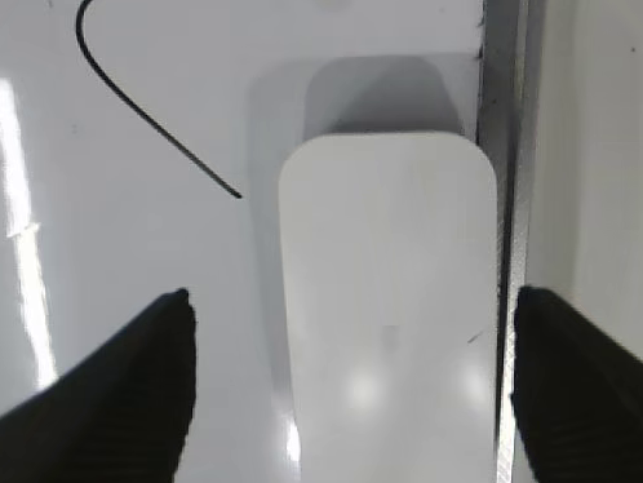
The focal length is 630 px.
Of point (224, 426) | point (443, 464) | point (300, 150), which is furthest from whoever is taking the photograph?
point (224, 426)

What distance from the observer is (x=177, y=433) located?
11.0cm

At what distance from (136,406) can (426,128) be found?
0.433 ft

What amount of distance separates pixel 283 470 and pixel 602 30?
19.2 cm

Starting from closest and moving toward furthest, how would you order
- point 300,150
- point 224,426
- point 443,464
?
point 300,150 → point 443,464 → point 224,426

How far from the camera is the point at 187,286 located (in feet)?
0.75

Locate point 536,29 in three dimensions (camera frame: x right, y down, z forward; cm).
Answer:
(6.4, -6.4, 18.4)

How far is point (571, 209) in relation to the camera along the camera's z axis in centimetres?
20.6

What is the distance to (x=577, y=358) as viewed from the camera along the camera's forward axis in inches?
3.57

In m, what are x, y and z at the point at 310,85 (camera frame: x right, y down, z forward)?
(-0.003, -0.049, 0.196)

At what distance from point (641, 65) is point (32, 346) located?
0.758ft

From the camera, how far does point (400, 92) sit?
0.19 meters

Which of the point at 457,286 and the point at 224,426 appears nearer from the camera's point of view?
the point at 457,286

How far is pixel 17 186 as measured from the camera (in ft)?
0.73

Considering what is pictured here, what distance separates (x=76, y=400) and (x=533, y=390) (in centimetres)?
7.1

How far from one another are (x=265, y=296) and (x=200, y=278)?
0.02m

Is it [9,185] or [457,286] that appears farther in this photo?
[9,185]

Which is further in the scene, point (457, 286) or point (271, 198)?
point (271, 198)

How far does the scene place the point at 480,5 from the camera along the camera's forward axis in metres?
0.18

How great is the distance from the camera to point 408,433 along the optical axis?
20.1 cm

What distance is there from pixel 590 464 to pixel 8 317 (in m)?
0.22

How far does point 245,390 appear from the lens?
0.788ft

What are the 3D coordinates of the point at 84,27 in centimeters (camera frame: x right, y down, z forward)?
(-7.3, -6.7, 19.9)
